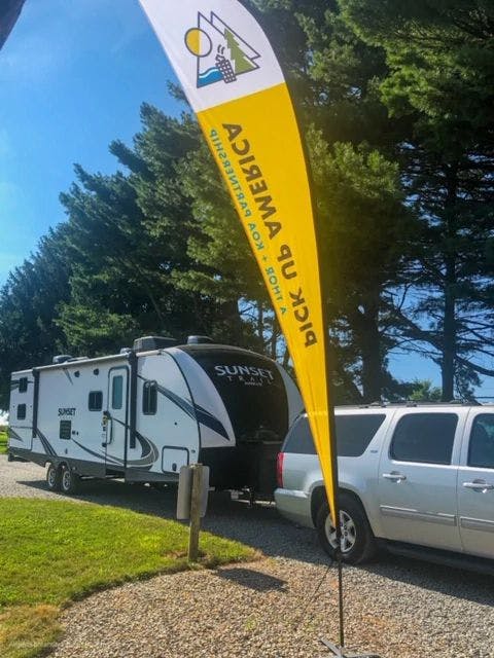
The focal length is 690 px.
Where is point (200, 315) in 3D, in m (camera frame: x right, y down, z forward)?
(-1.57, -0.47, 23.11)

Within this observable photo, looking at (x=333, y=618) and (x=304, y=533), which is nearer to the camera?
(x=333, y=618)

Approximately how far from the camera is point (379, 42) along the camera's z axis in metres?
11.5

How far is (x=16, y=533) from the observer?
8500 mm

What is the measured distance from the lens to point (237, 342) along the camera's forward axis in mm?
22031

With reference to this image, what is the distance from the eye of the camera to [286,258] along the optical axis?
4965 mm

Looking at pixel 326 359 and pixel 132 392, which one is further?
pixel 132 392

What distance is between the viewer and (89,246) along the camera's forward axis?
24781mm

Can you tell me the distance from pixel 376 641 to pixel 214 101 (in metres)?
4.22

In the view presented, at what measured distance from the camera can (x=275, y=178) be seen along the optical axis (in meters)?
4.98

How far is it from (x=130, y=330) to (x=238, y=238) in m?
10.3

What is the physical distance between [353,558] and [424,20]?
27.1ft

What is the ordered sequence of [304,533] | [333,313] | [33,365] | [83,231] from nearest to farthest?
[304,533] → [333,313] → [83,231] → [33,365]

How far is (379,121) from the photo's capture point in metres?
14.4

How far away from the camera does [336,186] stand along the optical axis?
41.8 ft

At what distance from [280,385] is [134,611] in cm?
708

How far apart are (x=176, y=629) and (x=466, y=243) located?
9717 millimetres

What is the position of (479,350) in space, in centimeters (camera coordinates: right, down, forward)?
(505, 46, 1497)

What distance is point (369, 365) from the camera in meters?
16.2

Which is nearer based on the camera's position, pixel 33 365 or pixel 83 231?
pixel 83 231

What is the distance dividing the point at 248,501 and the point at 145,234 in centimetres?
1247

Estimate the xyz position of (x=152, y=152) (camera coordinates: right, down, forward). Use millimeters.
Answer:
(-2721, -5099, 19859)

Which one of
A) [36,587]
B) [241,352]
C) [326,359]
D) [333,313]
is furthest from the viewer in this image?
[333,313]
